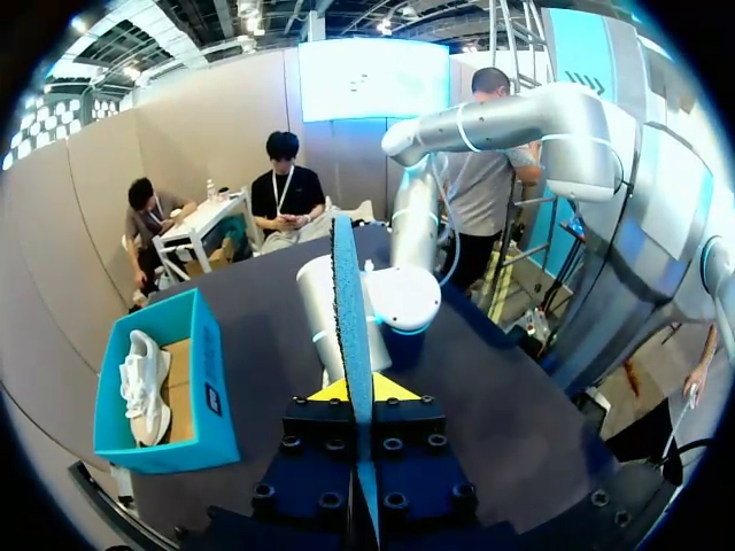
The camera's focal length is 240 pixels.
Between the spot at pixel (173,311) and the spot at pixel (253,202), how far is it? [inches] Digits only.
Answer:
46.0
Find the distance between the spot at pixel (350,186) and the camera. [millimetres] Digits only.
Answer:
1897
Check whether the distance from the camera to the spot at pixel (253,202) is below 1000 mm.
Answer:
no
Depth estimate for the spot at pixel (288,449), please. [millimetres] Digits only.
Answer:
64
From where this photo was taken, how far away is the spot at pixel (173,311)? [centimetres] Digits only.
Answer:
46.3
